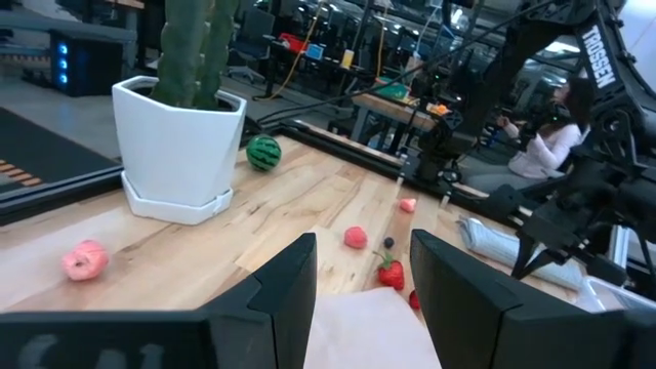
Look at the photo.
estimated width of the green striped ball at (262, 149) = 6.2 centimeters
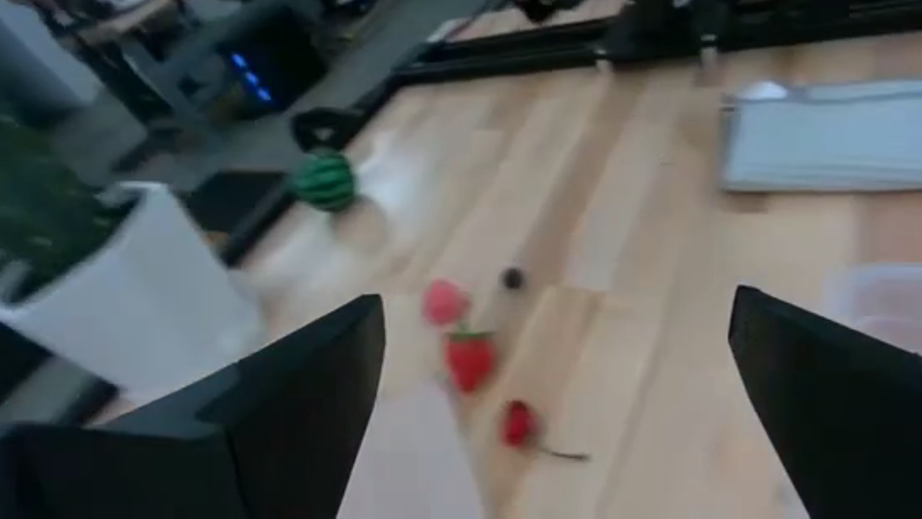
estimated width of the red fruit at (470, 347) = 2.9 centimeters
